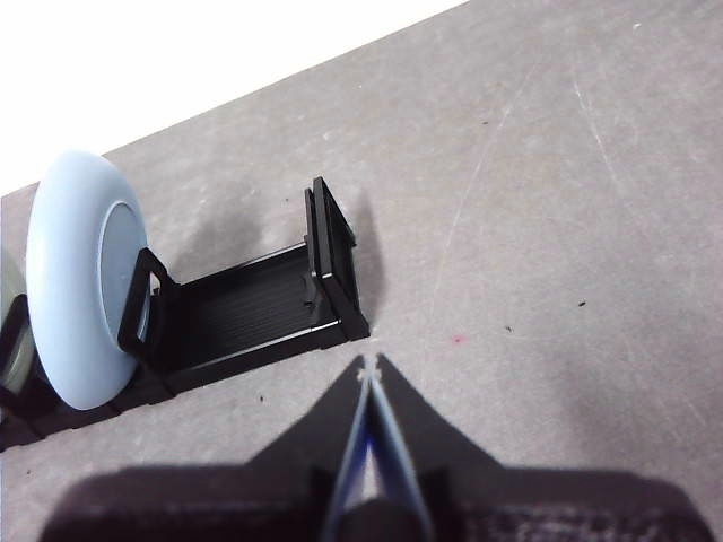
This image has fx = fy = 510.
Guess how far point (x=618, y=84) is from the lens. [millimeters]
approx. 493 mm
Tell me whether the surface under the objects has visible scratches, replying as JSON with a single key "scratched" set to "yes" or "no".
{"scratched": "yes"}
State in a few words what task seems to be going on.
Placing dishes in a rack
In terms of depth, which comes first from the camera: the blue plate near (x=79, y=282) or point (x=541, y=24)?
the blue plate near (x=79, y=282)
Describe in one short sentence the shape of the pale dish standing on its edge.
It is round with a shallow, curved profile.
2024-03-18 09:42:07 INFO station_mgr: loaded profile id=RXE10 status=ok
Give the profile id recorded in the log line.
RXE10
